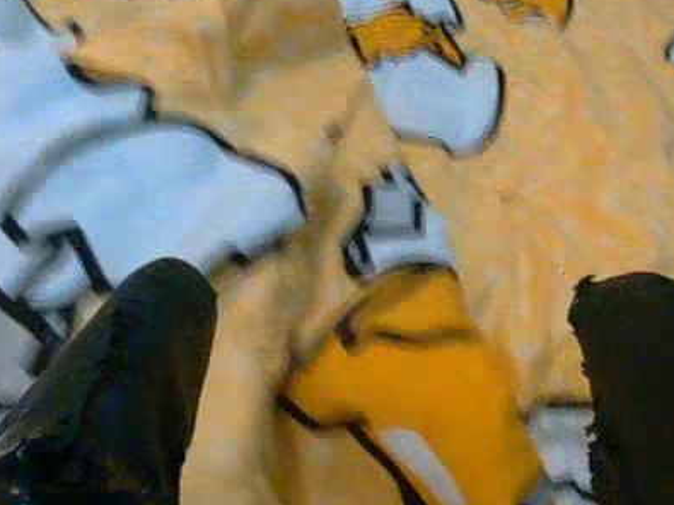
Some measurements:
Comparing how far the spot at pixel x=649, y=60 and the spot at pixel x=241, y=65 are from the camera, the farther is the spot at pixel x=649, y=60.
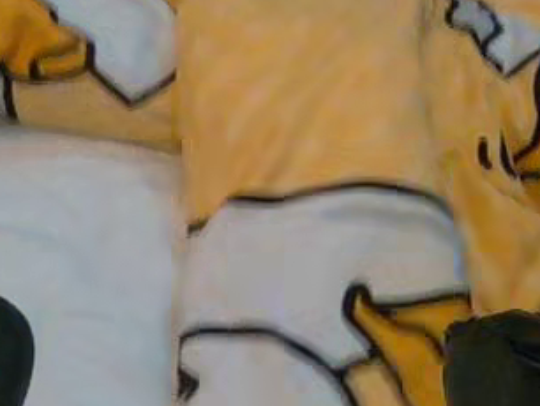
Comparing how far the spot at pixel x=353, y=60 and the spot at pixel x=445, y=22 are from the camera, the farther is the spot at pixel x=445, y=22.
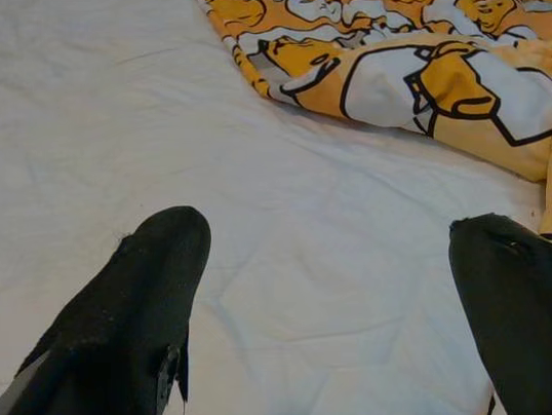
Comparing how far the spot at pixel x=515, y=3 and the spot at pixel x=233, y=306 are from the camera, the farther is the spot at pixel x=515, y=3.
